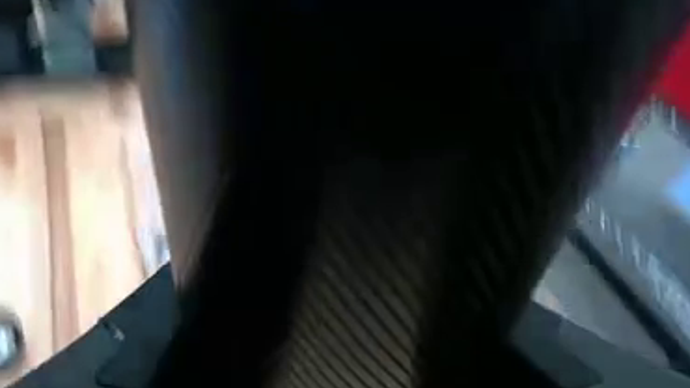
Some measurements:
Out of the point at 687,140 and the point at 595,319, the one further from the camera is the point at 595,319.
Of the point at 631,187 and the point at 390,239, the shallower in depth is the point at 390,239.
By my estimate, the point at 612,202 is 183 cm from the camera.
The point at 483,297 is at a depth of 7 cm.
